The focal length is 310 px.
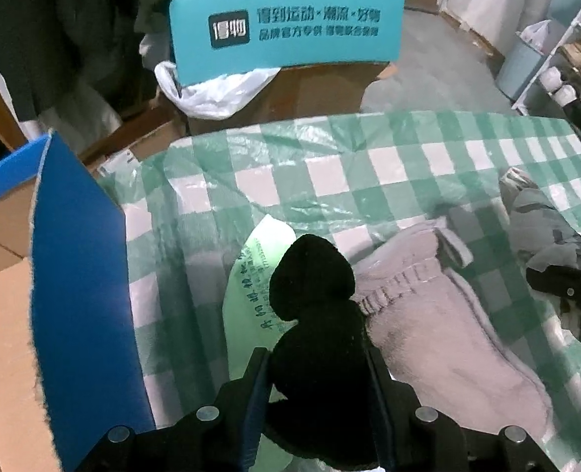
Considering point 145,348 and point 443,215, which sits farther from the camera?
point 443,215

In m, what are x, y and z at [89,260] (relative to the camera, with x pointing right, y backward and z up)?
(-0.118, -0.150, -0.010)

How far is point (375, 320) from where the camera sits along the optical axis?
16.5cm

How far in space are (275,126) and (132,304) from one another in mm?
183

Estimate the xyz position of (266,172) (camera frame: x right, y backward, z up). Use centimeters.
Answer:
(-2.0, -24.3, 5.2)

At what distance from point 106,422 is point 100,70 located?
18.60 inches

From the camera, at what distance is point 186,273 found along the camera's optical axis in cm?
19.7

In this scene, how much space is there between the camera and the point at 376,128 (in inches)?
10.42

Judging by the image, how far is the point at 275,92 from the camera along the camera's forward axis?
1.465 feet

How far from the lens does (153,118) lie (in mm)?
575

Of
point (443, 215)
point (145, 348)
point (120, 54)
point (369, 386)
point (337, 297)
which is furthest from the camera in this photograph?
point (120, 54)

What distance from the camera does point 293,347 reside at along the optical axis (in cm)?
10.2

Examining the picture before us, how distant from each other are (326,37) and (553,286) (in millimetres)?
416

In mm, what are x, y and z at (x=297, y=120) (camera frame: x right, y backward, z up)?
(5, -257, 102)

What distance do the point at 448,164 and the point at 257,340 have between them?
0.789ft

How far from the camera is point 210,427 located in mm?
66

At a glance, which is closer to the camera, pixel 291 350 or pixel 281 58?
pixel 291 350

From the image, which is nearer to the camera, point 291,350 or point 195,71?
point 291,350

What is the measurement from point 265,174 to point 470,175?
0.671ft

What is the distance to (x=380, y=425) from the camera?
0.072 metres

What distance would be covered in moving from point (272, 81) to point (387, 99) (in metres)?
0.575

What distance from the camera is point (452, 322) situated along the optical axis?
6.05 inches

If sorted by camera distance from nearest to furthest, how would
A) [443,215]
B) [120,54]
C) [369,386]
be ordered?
[369,386], [443,215], [120,54]
